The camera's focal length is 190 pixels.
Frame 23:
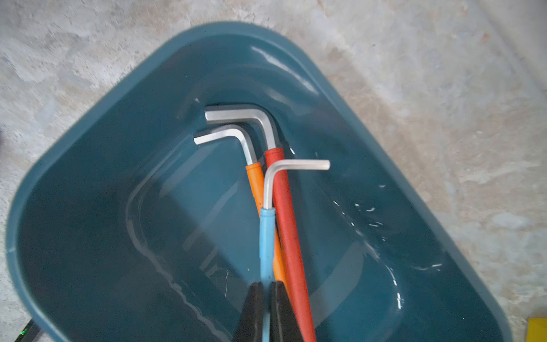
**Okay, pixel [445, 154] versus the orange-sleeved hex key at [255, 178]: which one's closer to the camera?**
orange-sleeved hex key at [255, 178]

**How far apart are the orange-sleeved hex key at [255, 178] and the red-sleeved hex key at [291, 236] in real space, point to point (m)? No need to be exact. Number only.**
0.04

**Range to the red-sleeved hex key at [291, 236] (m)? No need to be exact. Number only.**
0.13

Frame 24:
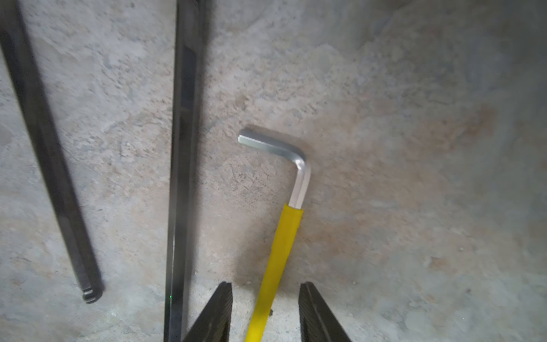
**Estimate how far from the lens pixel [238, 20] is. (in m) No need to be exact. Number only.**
0.08

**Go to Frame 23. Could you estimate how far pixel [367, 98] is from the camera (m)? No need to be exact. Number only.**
0.16

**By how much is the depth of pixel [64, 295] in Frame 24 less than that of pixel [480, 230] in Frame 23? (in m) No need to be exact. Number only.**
0.05

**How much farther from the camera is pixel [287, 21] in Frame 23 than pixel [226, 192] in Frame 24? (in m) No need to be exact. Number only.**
0.06

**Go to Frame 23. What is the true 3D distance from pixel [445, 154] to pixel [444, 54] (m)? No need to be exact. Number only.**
0.08

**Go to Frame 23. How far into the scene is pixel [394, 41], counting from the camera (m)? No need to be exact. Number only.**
0.16

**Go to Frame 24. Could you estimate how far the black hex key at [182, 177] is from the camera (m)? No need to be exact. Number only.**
0.09

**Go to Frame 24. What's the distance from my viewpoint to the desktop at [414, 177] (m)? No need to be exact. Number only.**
0.09

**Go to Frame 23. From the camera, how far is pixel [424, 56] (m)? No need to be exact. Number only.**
0.16

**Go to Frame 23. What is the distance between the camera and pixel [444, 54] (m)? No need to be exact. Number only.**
0.16

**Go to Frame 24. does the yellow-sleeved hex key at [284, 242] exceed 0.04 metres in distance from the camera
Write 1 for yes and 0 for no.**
1

